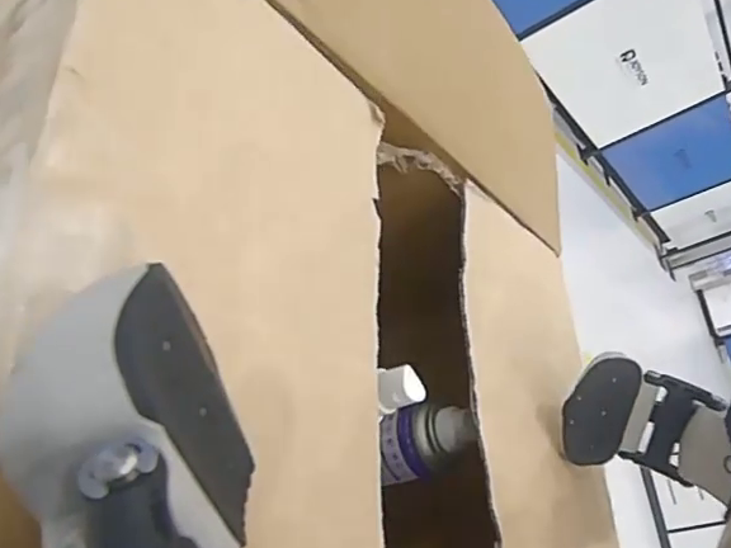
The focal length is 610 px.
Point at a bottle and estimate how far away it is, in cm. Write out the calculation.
Position in the image: (427, 434)
Opposite edges: (418, 404), (432, 475)
Apparent size = √((432 − 418)² + (475 − 404)²) = 72 px
True size ≈ 3.7 cm
Depth = focal length × true size / apparent size = 610 × 3.7 / 72 = 31.3 cm
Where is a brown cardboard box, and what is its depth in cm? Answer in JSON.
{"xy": [128, 71], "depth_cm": 14.4}
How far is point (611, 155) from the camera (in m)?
4.176
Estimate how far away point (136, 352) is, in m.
0.083
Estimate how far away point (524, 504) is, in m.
0.274
